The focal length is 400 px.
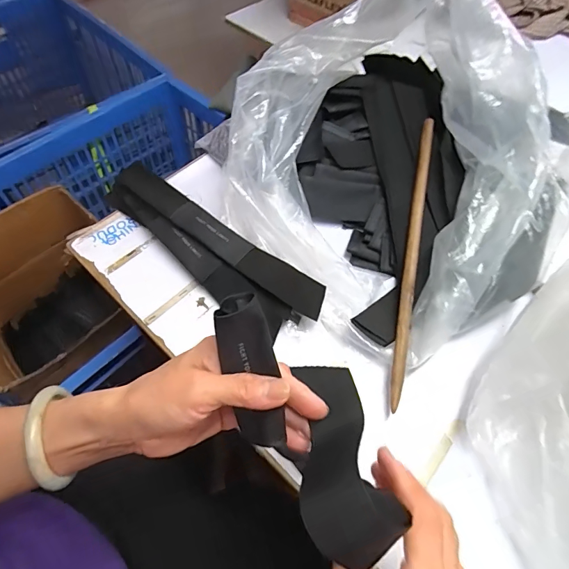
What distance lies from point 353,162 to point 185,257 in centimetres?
24.2

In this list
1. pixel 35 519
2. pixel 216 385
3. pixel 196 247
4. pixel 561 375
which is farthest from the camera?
pixel 196 247

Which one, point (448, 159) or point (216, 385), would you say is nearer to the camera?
point (216, 385)

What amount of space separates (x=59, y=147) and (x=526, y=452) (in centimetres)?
113.1

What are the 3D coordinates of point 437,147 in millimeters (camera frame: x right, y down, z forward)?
(185, -167, 481)

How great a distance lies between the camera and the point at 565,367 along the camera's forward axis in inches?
11.87

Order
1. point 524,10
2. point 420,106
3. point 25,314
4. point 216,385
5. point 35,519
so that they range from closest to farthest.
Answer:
1. point 216,385
2. point 35,519
3. point 420,106
4. point 524,10
5. point 25,314

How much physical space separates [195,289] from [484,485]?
333 millimetres

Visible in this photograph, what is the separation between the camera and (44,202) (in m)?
0.908

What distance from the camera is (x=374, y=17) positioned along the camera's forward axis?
0.484m

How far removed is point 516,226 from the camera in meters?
0.363

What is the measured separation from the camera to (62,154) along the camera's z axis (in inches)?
39.62

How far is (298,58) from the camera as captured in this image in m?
0.464

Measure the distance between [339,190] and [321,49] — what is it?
171 millimetres

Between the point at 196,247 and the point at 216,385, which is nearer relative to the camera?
the point at 216,385

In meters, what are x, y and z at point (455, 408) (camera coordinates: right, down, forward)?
(0.165, 0.119, 0.402)

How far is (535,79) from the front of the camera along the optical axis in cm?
36.5

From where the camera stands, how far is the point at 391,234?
18.17 inches

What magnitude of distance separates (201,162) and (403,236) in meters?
0.302

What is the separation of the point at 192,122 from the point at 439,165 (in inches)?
36.44

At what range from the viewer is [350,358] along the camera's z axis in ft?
1.365

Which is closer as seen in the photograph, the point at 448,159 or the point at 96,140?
the point at 448,159

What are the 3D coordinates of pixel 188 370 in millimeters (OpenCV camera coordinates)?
(-62, 54, 254)
